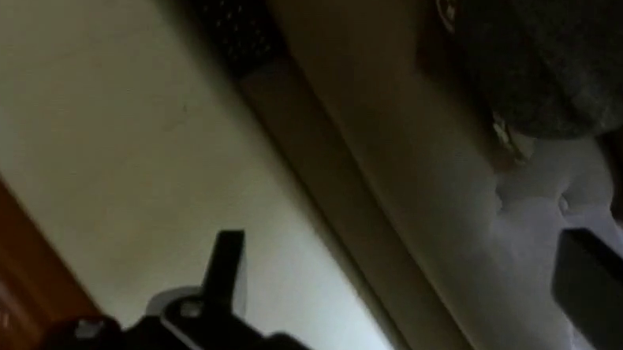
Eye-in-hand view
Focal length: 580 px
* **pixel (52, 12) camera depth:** 40.0 centimeters.
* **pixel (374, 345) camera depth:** 59.2 centimeters.
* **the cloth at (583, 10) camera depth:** 43.6 centimeters.
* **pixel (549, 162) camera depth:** 62.9 centimeters.
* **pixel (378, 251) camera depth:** 59.4 centimeters.
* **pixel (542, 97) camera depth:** 48.5 centimeters.
